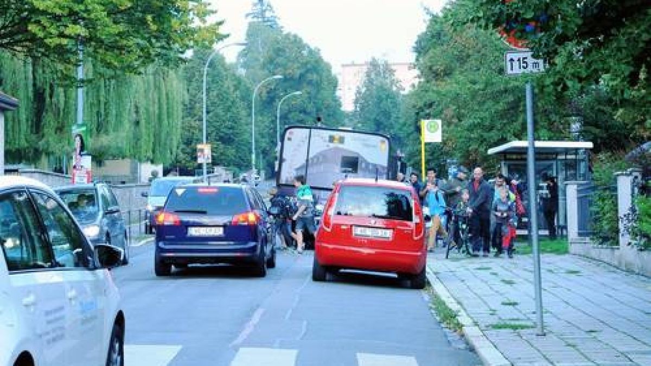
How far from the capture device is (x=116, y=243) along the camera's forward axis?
2195 centimetres

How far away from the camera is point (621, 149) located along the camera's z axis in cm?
3078

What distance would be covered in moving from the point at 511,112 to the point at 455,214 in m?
11.6

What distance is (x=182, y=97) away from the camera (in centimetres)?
5116

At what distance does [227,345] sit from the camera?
10.3 meters

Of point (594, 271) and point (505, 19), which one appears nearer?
point (505, 19)

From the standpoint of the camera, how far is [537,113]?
105 ft

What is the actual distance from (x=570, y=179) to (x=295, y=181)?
7.21 m

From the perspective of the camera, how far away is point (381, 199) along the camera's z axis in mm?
16844

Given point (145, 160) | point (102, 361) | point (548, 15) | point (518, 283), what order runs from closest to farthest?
1. point (102, 361)
2. point (548, 15)
3. point (518, 283)
4. point (145, 160)

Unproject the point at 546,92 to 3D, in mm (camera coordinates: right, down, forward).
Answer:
(2063, -843, 9820)

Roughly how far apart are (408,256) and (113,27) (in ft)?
24.9

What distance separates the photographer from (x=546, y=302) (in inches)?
545

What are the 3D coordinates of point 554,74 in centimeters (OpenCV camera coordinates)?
(210, -100, 965)

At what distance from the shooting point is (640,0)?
9.14 meters

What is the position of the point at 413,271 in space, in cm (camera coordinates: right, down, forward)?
(138, 140, 1655)

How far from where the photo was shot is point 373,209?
1673 centimetres

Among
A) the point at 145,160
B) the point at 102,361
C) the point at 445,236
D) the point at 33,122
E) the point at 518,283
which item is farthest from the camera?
the point at 145,160

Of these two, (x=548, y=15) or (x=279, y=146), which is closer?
(x=548, y=15)

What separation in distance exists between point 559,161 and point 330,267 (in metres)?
12.0

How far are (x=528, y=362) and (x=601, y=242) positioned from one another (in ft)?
37.6

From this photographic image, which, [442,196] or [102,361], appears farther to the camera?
[442,196]

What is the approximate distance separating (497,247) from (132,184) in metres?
26.7
